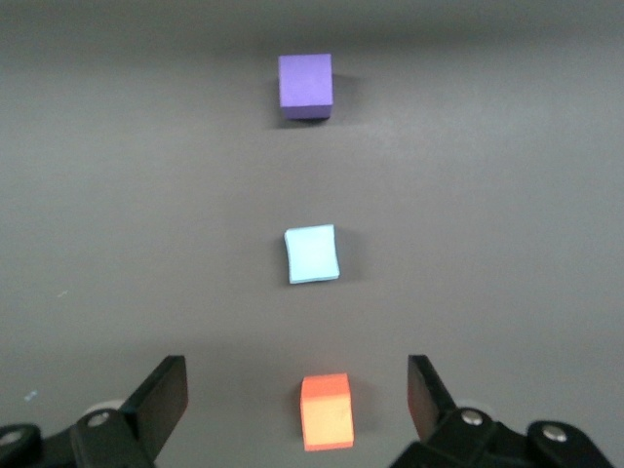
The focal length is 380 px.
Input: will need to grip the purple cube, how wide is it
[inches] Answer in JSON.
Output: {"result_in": 2.5}
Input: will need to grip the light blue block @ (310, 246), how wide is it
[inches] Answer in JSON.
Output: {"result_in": 2.3}
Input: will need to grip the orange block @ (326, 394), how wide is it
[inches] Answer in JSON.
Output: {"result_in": 2.5}
